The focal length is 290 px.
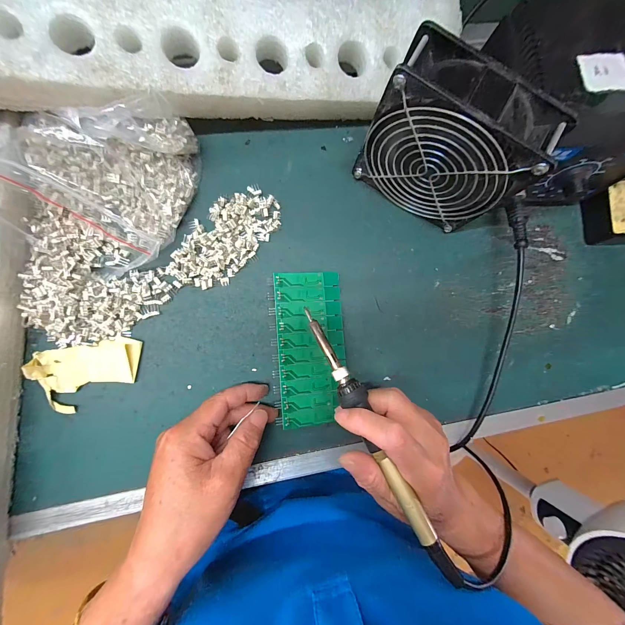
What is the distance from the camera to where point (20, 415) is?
24.4 centimetres

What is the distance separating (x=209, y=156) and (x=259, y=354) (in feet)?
0.644

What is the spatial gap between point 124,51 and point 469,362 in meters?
0.388

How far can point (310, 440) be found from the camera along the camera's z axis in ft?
0.887

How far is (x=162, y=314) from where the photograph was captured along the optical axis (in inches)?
10.34

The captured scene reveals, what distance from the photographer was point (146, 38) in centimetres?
21.0

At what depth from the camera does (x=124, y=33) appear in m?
0.205

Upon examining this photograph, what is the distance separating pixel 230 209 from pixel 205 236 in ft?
0.113

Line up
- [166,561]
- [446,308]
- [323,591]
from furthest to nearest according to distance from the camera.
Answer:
1. [446,308]
2. [323,591]
3. [166,561]

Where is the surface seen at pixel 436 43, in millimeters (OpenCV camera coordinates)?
(79, -173, 183)

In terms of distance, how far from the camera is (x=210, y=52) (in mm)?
220

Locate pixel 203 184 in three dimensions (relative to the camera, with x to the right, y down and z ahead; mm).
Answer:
(-104, -122, 272)

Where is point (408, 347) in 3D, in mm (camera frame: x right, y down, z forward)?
(96, 35, 286)

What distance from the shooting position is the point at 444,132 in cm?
19.4

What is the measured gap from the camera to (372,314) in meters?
0.281

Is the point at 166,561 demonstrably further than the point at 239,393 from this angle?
No

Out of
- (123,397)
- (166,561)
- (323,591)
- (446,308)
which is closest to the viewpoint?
(166,561)

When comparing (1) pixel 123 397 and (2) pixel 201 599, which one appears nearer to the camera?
(2) pixel 201 599

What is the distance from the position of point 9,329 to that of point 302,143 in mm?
304

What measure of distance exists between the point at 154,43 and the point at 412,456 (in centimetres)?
34.6

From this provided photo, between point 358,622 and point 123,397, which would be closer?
point 358,622

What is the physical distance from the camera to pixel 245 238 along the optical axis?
26.8 cm

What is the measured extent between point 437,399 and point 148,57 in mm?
374
